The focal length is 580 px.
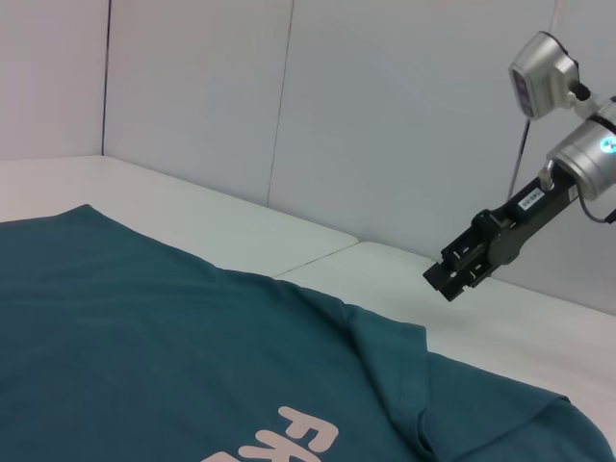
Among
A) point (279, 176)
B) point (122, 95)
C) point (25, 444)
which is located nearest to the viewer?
point (25, 444)

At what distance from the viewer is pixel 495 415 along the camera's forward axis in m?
0.466

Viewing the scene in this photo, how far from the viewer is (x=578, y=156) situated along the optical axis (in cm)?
52.1

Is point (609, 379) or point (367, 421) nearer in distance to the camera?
point (367, 421)

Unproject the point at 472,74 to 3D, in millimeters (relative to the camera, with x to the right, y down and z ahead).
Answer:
(232, -219, 807)

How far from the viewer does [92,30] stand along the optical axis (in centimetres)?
108.6

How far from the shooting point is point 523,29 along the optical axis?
0.767 meters

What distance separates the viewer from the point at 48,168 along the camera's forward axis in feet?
3.303

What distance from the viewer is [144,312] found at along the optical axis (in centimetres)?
54.9

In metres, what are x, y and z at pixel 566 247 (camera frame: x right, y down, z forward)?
(0.348, 0.017, 0.779)

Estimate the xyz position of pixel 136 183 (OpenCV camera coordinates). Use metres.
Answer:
(-0.286, -0.089, 1.015)

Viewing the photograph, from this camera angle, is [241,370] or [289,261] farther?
[289,261]

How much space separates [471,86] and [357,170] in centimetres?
20.8

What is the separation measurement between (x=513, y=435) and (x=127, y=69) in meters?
0.948

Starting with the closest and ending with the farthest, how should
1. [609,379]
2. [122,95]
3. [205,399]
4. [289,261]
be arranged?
[205,399] < [609,379] < [289,261] < [122,95]

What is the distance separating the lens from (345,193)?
935 millimetres

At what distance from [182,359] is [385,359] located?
17.9cm

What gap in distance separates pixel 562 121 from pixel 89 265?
0.603 meters

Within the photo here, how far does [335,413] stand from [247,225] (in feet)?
1.589

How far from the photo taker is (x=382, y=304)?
67.0 cm

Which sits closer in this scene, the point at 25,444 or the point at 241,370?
the point at 25,444

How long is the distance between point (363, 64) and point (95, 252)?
1.569 feet

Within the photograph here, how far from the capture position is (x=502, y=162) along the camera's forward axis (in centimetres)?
80.3
